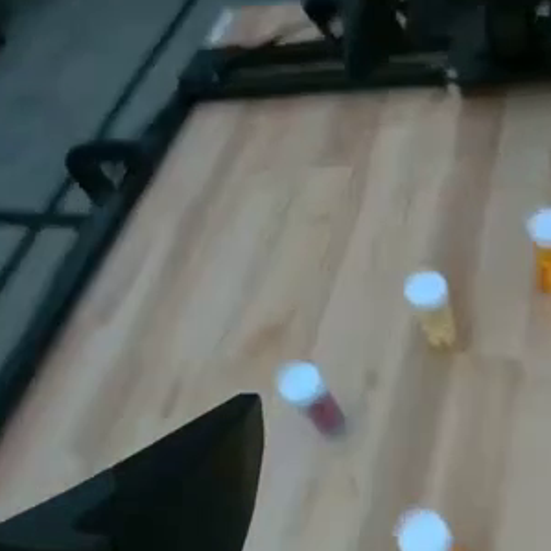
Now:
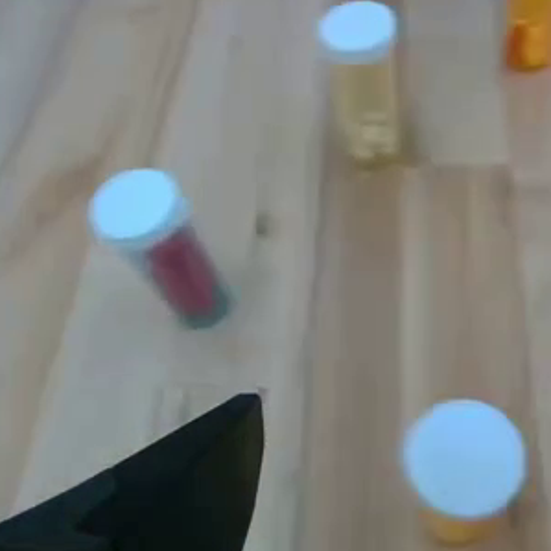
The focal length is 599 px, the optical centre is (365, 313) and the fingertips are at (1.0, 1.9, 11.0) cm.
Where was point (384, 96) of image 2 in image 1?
[446, 318]
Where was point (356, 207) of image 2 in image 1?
[425, 373]
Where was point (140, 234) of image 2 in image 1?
[300, 401]
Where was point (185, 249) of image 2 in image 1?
[323, 403]
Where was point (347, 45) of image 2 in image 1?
[419, 302]
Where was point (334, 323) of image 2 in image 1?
[400, 444]
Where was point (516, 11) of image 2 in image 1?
[544, 257]
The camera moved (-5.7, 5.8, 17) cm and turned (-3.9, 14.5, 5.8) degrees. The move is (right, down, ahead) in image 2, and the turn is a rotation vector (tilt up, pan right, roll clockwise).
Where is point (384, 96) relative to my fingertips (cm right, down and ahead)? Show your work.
Match in image 1: (446, 318)
Lens distortion: small
With the camera's turn undone = (446, 318) rotated by (3.9, -14.5, -5.8) degrees = (292, 277)
Parallax in y = 277 - 96 = 181 px
Pixels from centre = 277 - 313 = -36 px
Depth = (focal length · move down - pixels from centre · move ahead) / parallax = (599 · 5.8 - (-36) · 17) / 181 = (3474.2 - (-612)) / 181 = 4086.2 / 181 = 22.6 cm
Right of the camera = (x - centre x) · depth / focal length = (384 - 365) · 22.6 / 599 = 0.7 cm
Down from the camera = (y - centre y) · depth / focal length = (96 - 313) · 22.6 / 599 = -8.2 cm
Offset = (right, down, depth) - fingertips = (0.7, -8.2, 22.6) - (1.0, 1.9, 11.0) = (-0.3, -10.1, 11.6) cm
Between the fingers? no
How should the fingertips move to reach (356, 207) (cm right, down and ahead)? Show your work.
Match in image 1: (425, 373)
Lens distortion: small
With the camera's turn undone = (425, 373) rotated by (3.9, -14.5, -5.8) degrees = (276, 333)
Parallax in y = 333 - 207 = 126 px
Pixels from centre = 333 - 313 = 20 px
Depth = (focal length · move down - pixels from centre · move ahead) / parallax = (599 · 5.8 - 20 · 17) / 126 = (3474.2 - 340) / 126 = 3134.2 / 126 = 24.9 cm
Right of the camera = (x - centre x) · depth / focal length = (356 - 365) · 24.9 / 599 = -0.4 cm
Down from the camera = (y - centre y) · depth / focal length = (207 - 313) · 24.9 / 599 = -4.4 cm
Offset = (right, down, depth) - fingertips = (-0.4, -4.4, 24.9) - (1.0, 1.9, 11.0) = (-1.4, -6.3, 13.9) cm
Between the fingers? no
